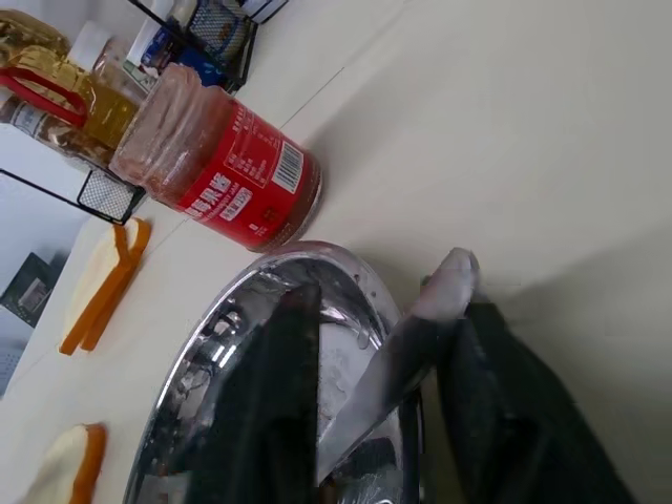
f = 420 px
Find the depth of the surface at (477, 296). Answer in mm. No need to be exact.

110 mm or so.

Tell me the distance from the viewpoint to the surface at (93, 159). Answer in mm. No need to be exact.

Looks like 521 mm.

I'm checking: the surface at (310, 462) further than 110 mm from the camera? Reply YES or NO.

NO

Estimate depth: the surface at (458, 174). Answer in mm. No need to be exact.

Around 136 mm.

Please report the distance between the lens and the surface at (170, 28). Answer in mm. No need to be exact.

It's 405 mm away.

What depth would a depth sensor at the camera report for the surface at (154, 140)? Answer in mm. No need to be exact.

It's roughly 164 mm from the lens.

